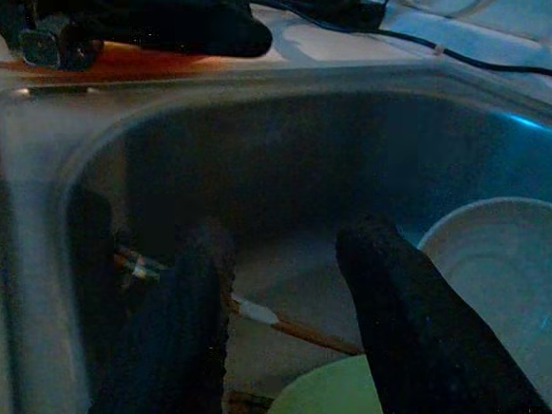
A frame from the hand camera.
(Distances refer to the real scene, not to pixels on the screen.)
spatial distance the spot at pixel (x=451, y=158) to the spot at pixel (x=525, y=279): 4.6 inches
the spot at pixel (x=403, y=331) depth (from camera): 2.7 inches
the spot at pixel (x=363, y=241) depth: 3.5 inches
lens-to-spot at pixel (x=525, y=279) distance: 12.3 inches
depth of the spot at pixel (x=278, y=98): 10.8 inches
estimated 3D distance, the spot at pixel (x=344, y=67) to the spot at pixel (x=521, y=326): 10.2 inches
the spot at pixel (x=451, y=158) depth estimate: 13.5 inches
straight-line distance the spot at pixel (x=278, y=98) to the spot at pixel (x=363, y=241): 8.1 inches
